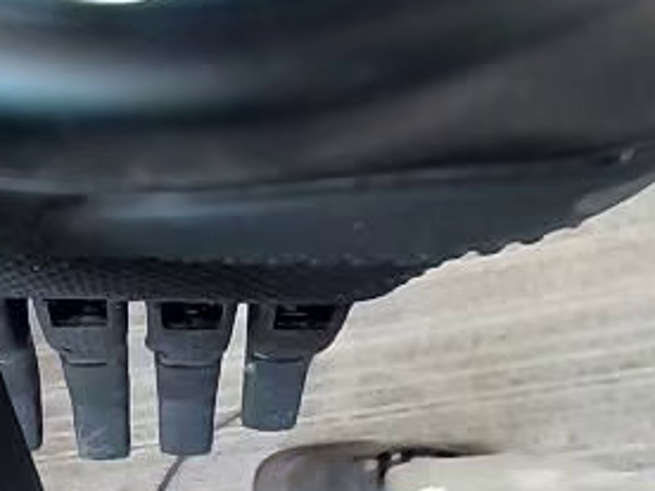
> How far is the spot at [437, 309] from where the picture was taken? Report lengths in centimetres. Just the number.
65.3
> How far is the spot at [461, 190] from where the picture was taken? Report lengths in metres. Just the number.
0.075
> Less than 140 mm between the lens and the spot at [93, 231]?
yes
